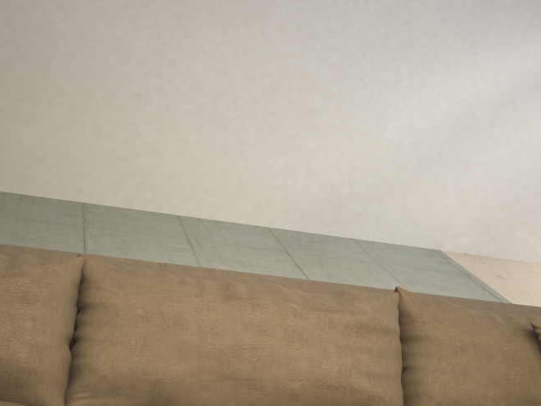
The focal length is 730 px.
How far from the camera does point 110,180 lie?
4367 millimetres

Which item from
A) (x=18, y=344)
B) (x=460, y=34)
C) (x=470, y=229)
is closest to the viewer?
(x=18, y=344)

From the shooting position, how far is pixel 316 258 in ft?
14.1

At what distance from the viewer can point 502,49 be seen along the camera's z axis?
188 inches

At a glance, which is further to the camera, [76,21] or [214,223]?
[214,223]

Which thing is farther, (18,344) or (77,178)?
(77,178)

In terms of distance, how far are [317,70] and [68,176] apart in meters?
1.64

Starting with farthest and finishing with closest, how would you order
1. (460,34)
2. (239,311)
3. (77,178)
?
(460,34) > (77,178) > (239,311)

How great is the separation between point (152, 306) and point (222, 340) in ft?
0.56

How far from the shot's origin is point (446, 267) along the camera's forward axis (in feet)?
15.5

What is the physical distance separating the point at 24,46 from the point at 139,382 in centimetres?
297

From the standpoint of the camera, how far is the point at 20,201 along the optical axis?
412 centimetres

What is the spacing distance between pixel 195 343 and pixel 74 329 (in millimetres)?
296

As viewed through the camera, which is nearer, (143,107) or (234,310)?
(234,310)

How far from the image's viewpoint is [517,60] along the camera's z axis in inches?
190

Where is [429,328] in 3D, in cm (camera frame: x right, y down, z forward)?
(39, 30, 184)

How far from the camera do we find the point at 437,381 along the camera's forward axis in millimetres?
1799

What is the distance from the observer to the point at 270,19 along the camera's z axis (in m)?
4.33

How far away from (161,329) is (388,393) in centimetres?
55

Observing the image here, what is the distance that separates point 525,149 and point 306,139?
5.09 ft

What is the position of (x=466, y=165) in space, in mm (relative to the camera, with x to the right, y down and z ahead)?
(1302, -255, 4950)

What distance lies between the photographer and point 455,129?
4.85 metres

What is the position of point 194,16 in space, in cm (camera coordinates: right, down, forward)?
(-45, -110, 421)
